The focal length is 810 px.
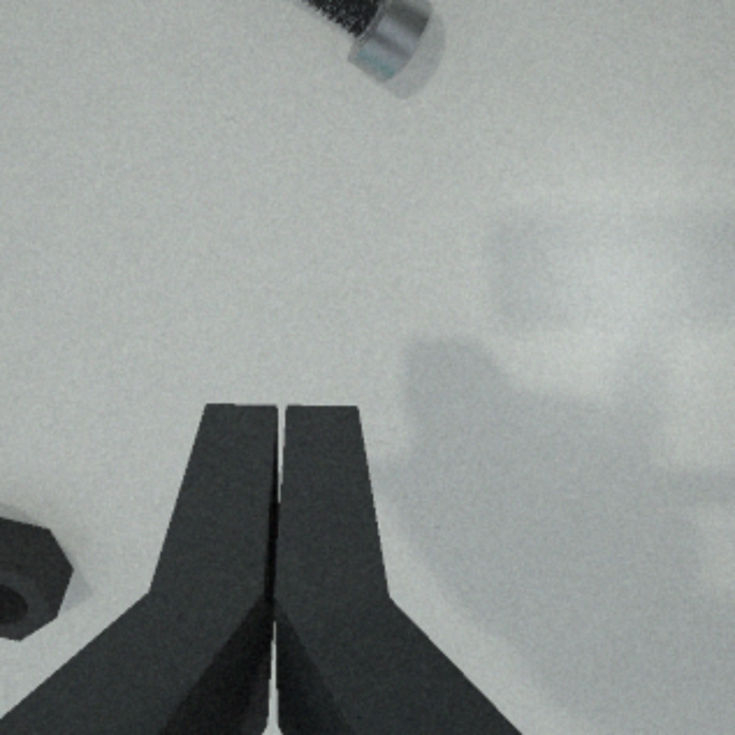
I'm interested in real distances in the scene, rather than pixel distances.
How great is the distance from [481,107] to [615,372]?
0.09 metres

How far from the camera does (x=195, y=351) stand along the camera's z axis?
0.23 meters

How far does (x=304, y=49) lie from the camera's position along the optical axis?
176mm

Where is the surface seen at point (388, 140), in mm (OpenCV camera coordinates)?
(5, -55, 190)

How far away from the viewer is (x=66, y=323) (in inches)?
8.78

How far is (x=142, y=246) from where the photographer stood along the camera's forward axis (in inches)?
8.17

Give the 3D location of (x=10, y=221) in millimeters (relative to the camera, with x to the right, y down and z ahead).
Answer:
(-94, -39, 202)

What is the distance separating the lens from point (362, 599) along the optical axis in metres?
0.08

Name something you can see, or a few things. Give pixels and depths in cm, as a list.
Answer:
- nut (5, 562): 26.2 cm

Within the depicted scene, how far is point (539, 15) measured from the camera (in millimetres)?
173

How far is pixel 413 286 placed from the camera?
0.22 meters

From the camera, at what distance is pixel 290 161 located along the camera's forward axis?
0.633 ft
